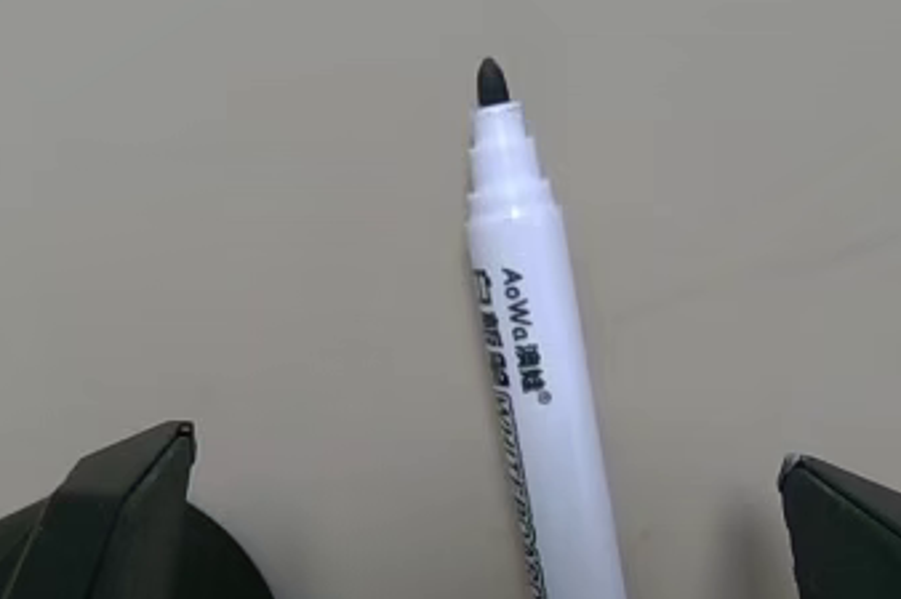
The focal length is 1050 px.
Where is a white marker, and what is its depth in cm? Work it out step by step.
Pixel: (558, 555)
Opposite edges: (504, 457), (598, 441)
Size in the image = √((598 − 504)² + (457 − 441)²) = 95 px
Real size ≈ 1.4 cm
Distance = focal length × real size / size in the image = 1050 × 1.4 / 95 = 15.5 cm
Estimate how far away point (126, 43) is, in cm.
17.0
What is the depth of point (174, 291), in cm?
18.1
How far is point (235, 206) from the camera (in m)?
0.17
